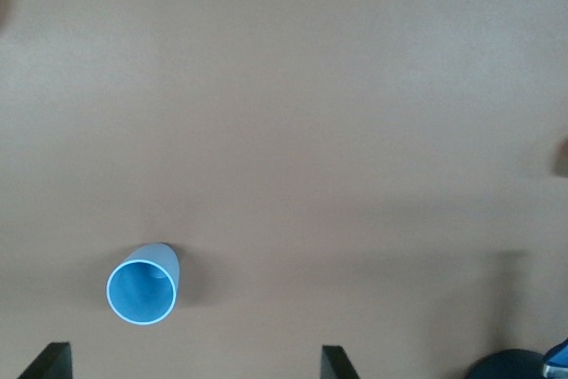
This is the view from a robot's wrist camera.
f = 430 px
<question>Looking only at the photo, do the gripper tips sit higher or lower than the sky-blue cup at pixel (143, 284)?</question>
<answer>lower</answer>
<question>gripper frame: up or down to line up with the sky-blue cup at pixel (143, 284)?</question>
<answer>down</answer>
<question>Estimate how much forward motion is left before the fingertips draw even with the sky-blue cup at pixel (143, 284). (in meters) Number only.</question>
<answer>0.376</answer>
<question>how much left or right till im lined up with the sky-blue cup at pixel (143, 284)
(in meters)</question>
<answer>0.094 to the left</answer>
